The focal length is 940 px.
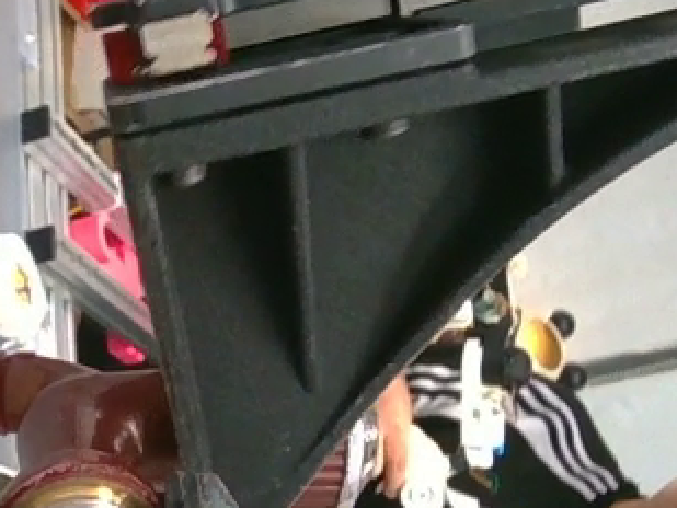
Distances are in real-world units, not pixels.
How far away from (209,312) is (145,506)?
3.7 centimetres

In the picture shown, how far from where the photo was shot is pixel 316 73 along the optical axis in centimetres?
13.0

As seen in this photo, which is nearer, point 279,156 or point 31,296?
point 279,156

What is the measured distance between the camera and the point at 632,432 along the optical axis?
8.333 ft

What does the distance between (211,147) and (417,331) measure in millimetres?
53

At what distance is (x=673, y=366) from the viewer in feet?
8.484

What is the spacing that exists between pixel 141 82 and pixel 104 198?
0.735 meters

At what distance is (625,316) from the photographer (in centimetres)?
263.6

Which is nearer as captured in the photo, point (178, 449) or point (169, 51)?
point (169, 51)

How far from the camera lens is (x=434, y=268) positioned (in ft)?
0.530

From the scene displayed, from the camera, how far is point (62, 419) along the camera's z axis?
0.578 ft

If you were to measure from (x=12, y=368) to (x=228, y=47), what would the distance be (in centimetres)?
10.4

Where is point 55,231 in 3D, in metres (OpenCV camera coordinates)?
(-0.216, -0.019, 0.697)

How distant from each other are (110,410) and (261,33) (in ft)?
0.259

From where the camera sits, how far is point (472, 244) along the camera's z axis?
0.161 metres

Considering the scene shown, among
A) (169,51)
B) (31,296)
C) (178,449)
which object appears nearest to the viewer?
(169,51)

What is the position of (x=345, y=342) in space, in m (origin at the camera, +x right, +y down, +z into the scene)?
(0.000, 0.015, 0.161)

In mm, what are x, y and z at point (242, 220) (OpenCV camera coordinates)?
(-15, -5, 148)

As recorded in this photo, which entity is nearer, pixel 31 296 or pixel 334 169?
pixel 334 169

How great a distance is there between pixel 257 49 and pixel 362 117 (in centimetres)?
1.8

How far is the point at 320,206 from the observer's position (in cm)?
15.1

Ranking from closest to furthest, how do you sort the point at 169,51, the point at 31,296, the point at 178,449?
the point at 169,51 < the point at 178,449 < the point at 31,296

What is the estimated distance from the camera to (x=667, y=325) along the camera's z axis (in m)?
2.619
